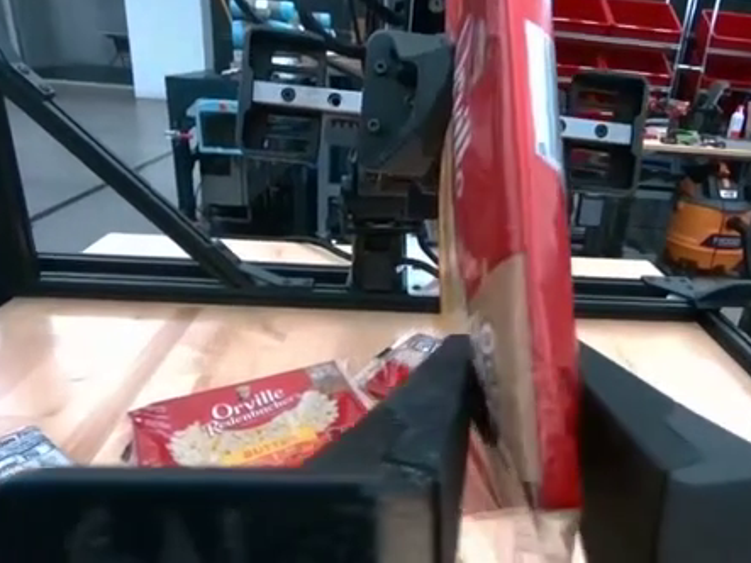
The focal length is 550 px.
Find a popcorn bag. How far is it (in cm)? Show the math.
Position in the image: (263, 421)
Opposite edges: (136, 455), (362, 402)
Apparent span = √((362 - 136)² + (455 - 402)²) = 232 px
Physical span ≈ 14.6 cm
Depth = focal length · physical span / apparent span = 550 · 14.6 / 232 = 34.6 cm
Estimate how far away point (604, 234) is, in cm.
268.5
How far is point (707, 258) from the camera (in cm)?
279.2
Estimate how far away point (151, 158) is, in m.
3.267
